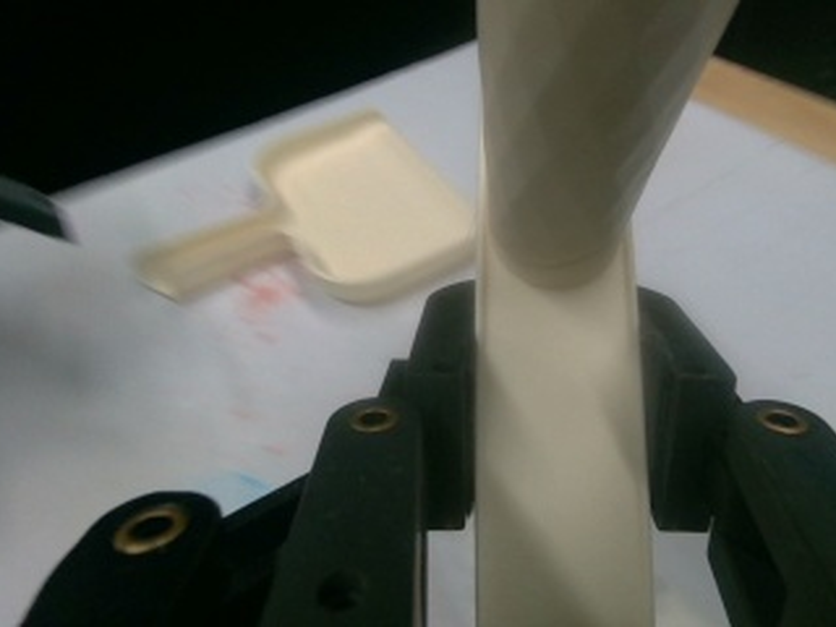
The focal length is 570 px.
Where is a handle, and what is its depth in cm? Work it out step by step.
Location: (192, 265)
Endpoints: (143, 281), (284, 233)
Apparent size = sqrt((284 - 143)^2 + (281 - 233)^2) = 149 px
Real size: about 8.3 cm
Depth = focal length * real size / apparent size = 570 * 8.3 / 149 = 31.8 cm
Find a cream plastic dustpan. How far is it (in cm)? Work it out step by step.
Location: (364, 212)
Endpoints: (168, 294), (434, 174)
Apparent size = sqrt((434 - 168)^2 + (294 - 174)^2) = 292 px
Real size: about 17.4 cm
Depth = focal length * real size / apparent size = 570 * 17.4 / 292 = 34.0 cm
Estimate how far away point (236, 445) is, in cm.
25.1
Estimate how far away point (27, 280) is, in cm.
33.8
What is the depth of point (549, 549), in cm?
7.8
